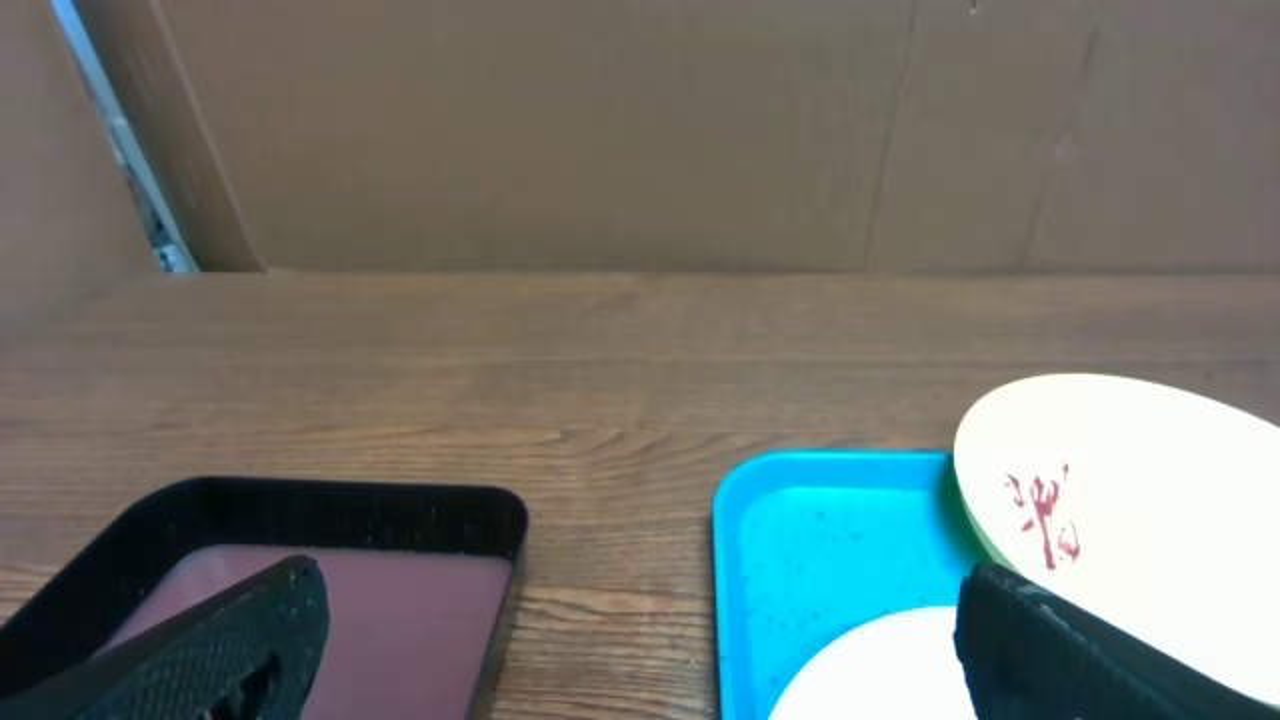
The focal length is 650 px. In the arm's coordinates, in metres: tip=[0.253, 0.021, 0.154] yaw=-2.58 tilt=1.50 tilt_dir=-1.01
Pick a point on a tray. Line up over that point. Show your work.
Tray: pixel (843, 533)
Going straight down, the gripper lands: below the picture
Offset right in the picture ~ 0.100 m
Offset up in the picture ~ 0.171 m
Picture right, in the arm's axes = (cos(yaw), sin(yaw)) = (cos(-2.58), sin(-2.58)) = (-0.846, -0.533)
Picture up, in the arm's axes = (-sin(yaw), cos(yaw)) = (0.533, -0.846)
Move = offset right * picture right + offset up * picture up = 0.100 * (-0.846, -0.533) + 0.171 * (0.533, -0.846) = (0.007, -0.198) m
Target = tip + move = (0.253, 0.021) + (0.007, -0.198) = (0.260, -0.177) m
Distance to move = sqrt(0.007**2 + (-0.198)**2) = 0.198 m
Already lined up (within 0.02 m)? 0.198 >= 0.02, so no
